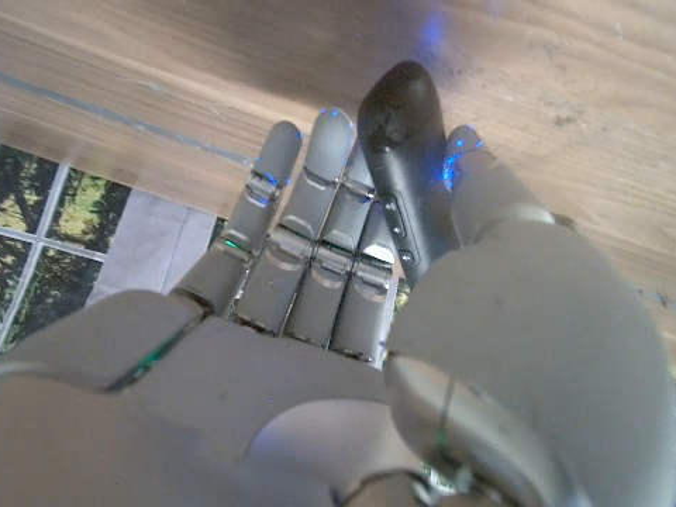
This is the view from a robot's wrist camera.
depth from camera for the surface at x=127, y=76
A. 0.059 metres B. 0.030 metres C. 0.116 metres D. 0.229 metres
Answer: D
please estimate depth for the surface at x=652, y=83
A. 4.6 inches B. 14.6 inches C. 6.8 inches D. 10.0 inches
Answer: A
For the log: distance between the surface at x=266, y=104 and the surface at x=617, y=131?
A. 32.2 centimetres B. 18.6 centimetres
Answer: B
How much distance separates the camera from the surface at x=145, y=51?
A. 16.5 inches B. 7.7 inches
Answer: B
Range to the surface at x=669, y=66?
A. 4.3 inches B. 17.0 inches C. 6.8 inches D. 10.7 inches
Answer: A
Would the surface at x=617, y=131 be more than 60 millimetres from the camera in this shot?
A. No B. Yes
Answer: B
